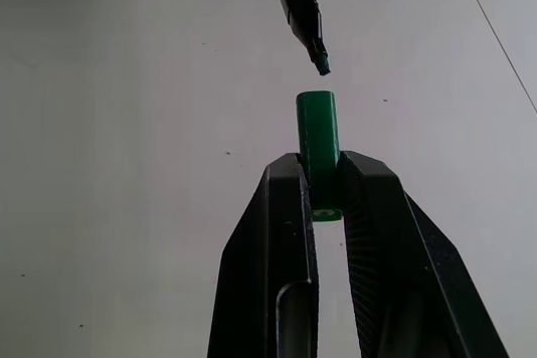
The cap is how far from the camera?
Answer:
I'd estimate 3.9 inches.
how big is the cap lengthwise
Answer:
Maybe 1.3 inches.
